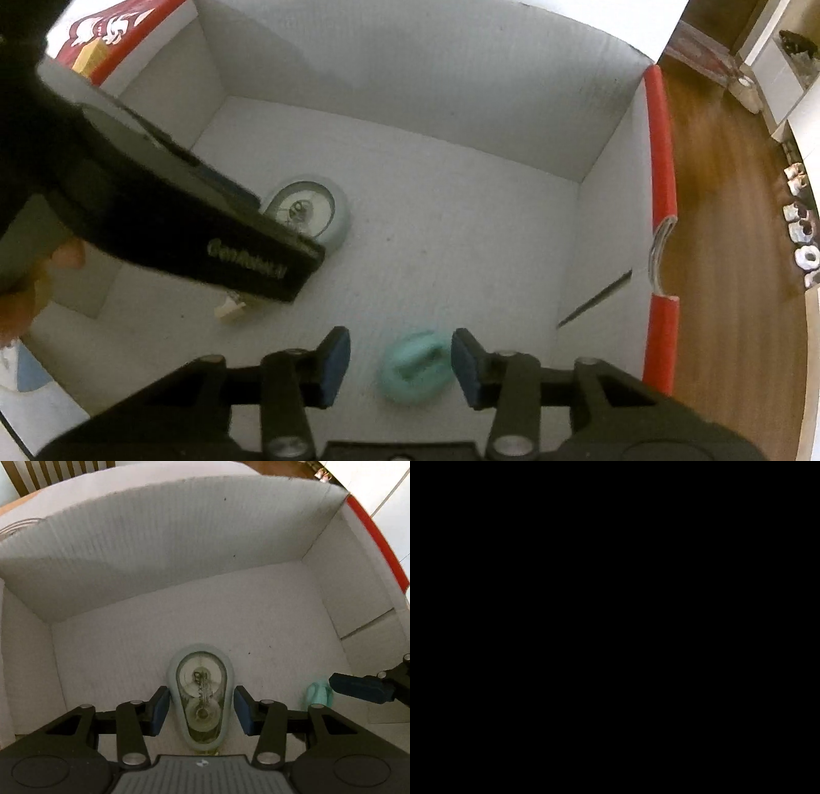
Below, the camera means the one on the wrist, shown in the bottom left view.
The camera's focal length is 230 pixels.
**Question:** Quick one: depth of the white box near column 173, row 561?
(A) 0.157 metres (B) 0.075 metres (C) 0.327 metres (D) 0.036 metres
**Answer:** A

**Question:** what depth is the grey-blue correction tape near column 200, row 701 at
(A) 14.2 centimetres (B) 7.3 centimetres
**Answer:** A

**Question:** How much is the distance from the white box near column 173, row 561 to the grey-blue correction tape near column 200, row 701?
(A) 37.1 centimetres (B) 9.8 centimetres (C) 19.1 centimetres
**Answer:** B

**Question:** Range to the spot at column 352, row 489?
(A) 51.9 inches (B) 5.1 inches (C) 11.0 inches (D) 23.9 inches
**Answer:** A

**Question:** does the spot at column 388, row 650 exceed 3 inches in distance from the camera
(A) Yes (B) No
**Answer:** A

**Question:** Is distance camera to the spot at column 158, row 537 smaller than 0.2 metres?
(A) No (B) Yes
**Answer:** B

